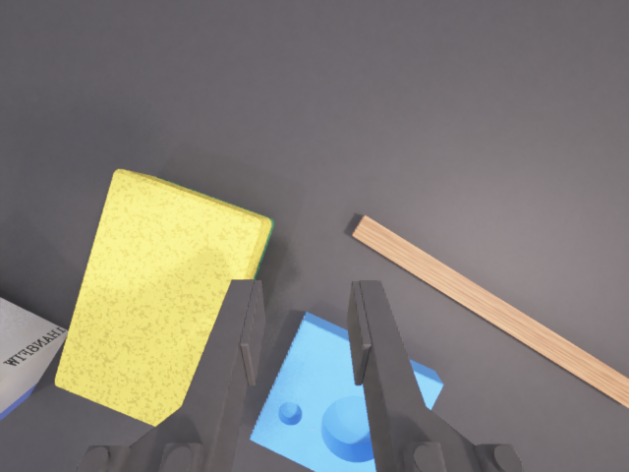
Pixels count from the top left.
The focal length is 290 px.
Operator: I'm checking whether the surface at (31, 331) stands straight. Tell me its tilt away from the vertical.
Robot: 0°
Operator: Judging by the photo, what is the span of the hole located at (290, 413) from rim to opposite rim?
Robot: 1.3 cm
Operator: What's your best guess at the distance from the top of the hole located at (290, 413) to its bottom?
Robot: 0.6 cm
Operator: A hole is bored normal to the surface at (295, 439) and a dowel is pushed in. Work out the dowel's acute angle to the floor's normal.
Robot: 0°
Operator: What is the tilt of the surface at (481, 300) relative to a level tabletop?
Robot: 0°
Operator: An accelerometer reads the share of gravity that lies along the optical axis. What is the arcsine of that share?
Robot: 84°
